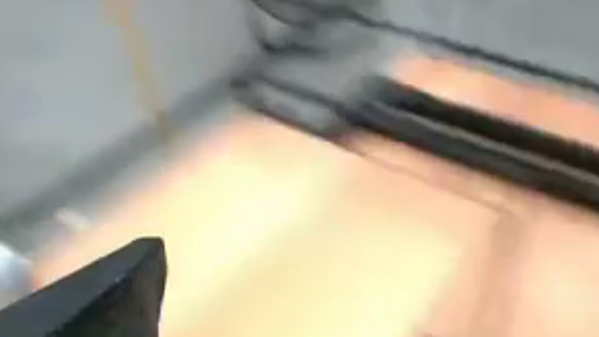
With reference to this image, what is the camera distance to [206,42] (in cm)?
276.6

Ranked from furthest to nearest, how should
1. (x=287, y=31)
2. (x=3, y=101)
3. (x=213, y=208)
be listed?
(x=287, y=31)
(x=3, y=101)
(x=213, y=208)

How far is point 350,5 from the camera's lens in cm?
257.6

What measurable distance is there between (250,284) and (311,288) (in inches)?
1.26

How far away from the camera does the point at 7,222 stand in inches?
74.69

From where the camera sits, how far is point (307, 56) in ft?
8.867

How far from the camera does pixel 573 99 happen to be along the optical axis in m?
0.741

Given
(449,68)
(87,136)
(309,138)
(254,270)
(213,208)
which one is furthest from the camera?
(87,136)

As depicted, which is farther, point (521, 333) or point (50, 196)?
point (50, 196)

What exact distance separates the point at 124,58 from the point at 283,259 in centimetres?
243.7

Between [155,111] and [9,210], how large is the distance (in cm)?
60.8

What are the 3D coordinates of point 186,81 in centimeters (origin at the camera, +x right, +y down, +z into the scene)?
(-41.8, -32.7, 250.0)

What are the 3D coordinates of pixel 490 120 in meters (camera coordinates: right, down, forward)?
(0.203, -0.051, 0.695)

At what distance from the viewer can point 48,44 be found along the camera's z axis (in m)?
2.753

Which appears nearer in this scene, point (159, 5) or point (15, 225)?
point (15, 225)

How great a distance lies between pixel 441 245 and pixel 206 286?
0.128m

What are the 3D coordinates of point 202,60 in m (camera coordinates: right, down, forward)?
(-0.377, -0.426, 2.634)

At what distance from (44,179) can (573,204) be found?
176.1 cm

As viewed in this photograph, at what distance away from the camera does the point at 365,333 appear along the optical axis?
0.322 meters

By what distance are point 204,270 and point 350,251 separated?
0.258 ft

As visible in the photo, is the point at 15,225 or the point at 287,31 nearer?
the point at 15,225

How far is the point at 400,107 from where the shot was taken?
0.723 metres

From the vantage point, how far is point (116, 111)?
234.8cm
